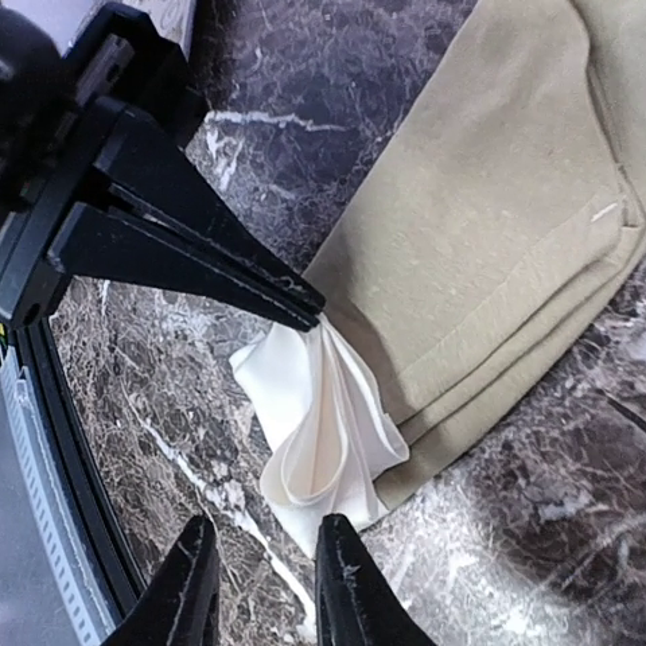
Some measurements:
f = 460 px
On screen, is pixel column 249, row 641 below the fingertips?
yes
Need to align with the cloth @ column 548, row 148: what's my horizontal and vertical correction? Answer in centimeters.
8.0 cm to the right, then 8.6 cm up
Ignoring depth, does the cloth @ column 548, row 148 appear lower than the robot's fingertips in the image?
no
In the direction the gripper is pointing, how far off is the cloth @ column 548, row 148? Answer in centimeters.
5.7 cm
